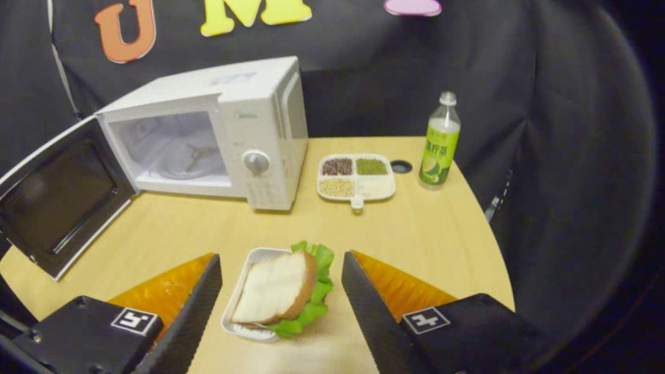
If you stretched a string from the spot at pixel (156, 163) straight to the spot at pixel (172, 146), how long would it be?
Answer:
around 7 centimetres
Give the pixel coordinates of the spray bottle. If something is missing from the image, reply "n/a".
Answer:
n/a
